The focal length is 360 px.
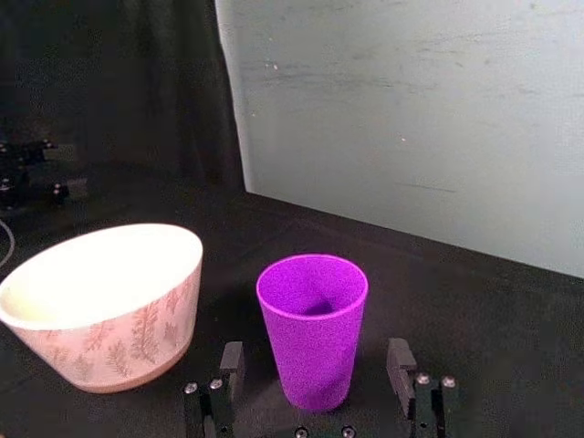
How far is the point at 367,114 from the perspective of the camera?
726 mm

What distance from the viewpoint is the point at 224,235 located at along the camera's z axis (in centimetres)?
45.4

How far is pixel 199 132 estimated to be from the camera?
0.94 meters

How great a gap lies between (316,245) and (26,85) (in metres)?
0.69

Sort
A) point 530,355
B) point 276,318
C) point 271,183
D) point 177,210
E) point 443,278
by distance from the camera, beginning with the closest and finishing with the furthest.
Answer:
point 276,318 → point 530,355 → point 443,278 → point 177,210 → point 271,183

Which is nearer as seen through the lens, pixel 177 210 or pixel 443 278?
pixel 443 278

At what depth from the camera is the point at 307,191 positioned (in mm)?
904

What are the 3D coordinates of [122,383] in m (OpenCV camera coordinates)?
(-0.111, 0.109, 0.235)

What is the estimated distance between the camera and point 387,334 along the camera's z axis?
11.47 inches

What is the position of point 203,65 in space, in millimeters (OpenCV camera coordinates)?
(-219, -383, 887)

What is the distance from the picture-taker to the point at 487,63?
0.56 meters

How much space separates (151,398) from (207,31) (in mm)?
860

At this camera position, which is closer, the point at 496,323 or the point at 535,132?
the point at 496,323

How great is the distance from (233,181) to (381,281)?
731 millimetres

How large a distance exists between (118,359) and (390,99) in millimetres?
636

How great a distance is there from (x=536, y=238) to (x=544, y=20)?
33.9 cm

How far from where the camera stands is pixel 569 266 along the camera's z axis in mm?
598

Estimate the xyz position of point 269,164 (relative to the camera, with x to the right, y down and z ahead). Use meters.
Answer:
(-0.058, -0.145, 0.953)

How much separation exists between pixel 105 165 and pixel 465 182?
0.75 metres

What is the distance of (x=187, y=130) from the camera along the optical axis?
924mm

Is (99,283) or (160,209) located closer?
(99,283)

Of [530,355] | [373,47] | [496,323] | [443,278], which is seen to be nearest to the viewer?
[530,355]

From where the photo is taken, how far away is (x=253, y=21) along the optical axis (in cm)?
82.0
